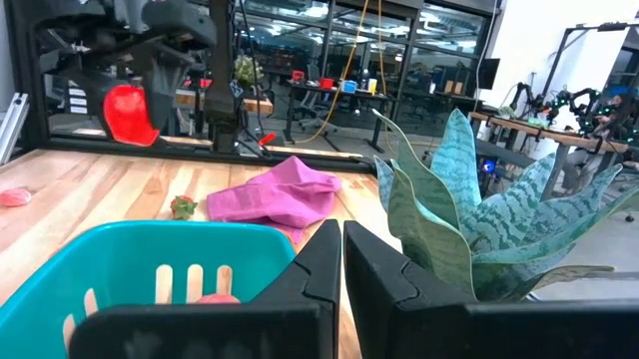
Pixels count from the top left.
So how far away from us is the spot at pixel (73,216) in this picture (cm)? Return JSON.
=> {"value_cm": 43.5}
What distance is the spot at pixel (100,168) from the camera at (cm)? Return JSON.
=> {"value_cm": 60.1}
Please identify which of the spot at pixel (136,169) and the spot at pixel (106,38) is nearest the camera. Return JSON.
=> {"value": "spot at pixel (106,38)"}
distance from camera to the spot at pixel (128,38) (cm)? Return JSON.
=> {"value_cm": 31.1}
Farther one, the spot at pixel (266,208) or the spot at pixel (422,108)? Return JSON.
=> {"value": "spot at pixel (422,108)"}
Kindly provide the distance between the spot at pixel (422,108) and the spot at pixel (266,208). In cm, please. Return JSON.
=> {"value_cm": 456.5}
